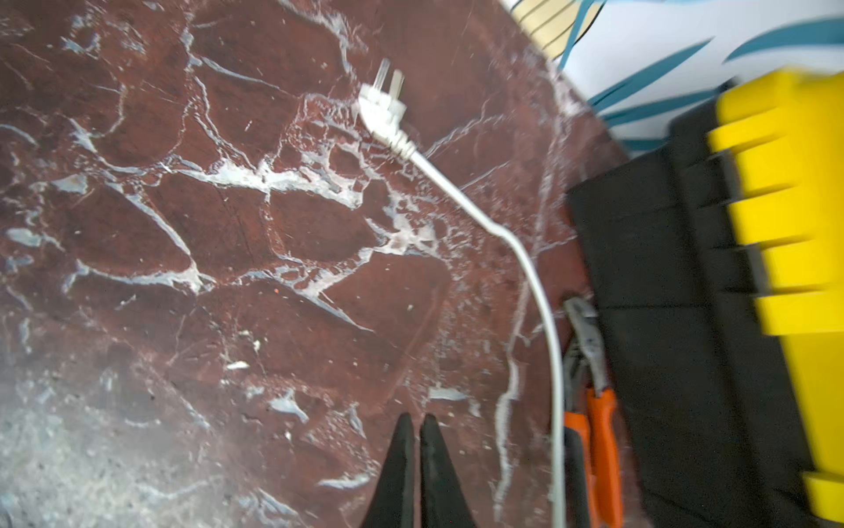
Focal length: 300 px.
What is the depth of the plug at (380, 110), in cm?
25.5
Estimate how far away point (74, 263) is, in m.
0.16
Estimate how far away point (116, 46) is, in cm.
17.6
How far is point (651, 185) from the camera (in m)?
0.23
